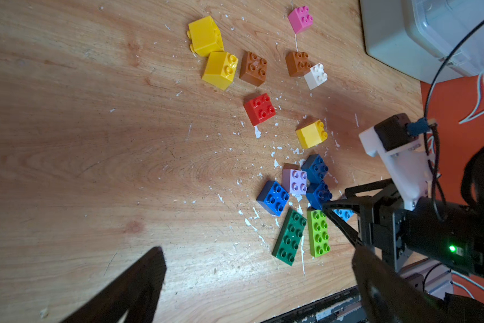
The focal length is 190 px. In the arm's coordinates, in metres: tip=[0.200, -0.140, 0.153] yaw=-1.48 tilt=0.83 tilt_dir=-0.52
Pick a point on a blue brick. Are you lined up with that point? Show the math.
Blue brick: pixel (274, 196)
Going straight down, the gripper lands at: (190, 216)
Gap right in the image ≈ 0.102 m
Gap up in the image ≈ 0.019 m
Image right, in the arm's axes = (cos(yaw), sin(yaw)) = (cos(-1.48), sin(-1.48)) = (0.091, -0.996)
Image up, in the arm's axes = (-sin(yaw), cos(yaw)) = (0.996, 0.091)
Move = gap right * image right + gap up * image up = 0.102 * (0.091, -0.996) + 0.019 * (0.996, 0.091) = (0.028, -0.100) m
Goal = tip + move = (0.200, -0.140) + (0.028, -0.100) = (0.228, -0.240) m
Distance to move = sqrt(0.028^2 + (-0.100)^2) = 0.104 m
Lined up (within 0.02 m)? 0.104 >= 0.02, so no
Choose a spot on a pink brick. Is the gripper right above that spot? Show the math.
Pink brick: pixel (300, 19)
Going straight down, the gripper lands at: (190, 216)
Gap right in the image ≈ 0.159 m
Gap up in the image ≈ 0.293 m
Image right, in the arm's axes = (cos(yaw), sin(yaw)) = (cos(-1.48), sin(-1.48)) = (0.091, -0.996)
Image up, in the arm's axes = (-sin(yaw), cos(yaw)) = (0.996, 0.091)
Move = gap right * image right + gap up * image up = 0.159 * (0.091, -0.996) + 0.293 * (0.996, 0.091) = (0.306, -0.132) m
Goal = tip + move = (0.200, -0.140) + (0.306, -0.132) = (0.506, -0.272) m
Distance to move = sqrt(0.306^2 + (-0.132)^2) = 0.333 m
Lined up (within 0.02 m)? 0.333 >= 0.02, so no
